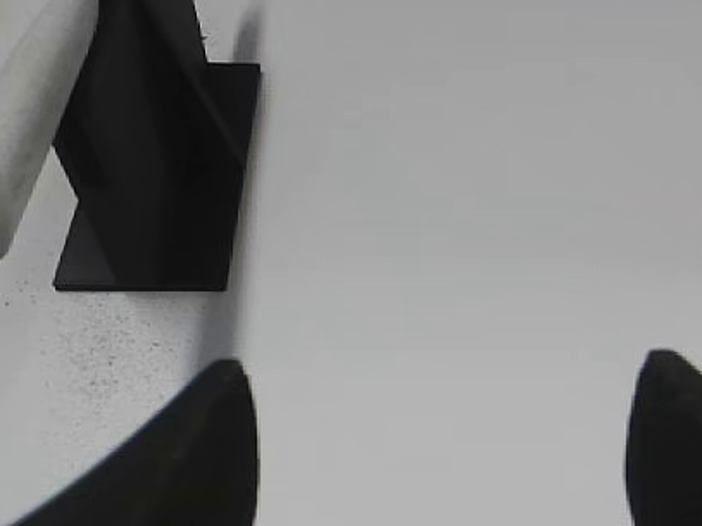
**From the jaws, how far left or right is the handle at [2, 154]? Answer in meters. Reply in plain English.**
To be in line with the handle at [2, 154], the fingertips should slide 0.129 m to the left.

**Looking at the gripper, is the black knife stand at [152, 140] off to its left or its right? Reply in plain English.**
Relative to my fingers, the black knife stand at [152, 140] is on my left.

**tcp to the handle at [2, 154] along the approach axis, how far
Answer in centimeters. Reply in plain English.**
The handle at [2, 154] lies ahead of the gripper tips, along the gripper axis, by 14.4 cm.

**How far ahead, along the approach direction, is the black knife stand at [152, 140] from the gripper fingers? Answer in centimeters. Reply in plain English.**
The forward distance from the fingertips along the approach axis to the black knife stand at [152, 140] is 26.8 cm.

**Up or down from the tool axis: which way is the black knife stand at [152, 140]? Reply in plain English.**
To aim directly at the black knife stand at [152, 140], the end effector must shift, in its own frame, down.

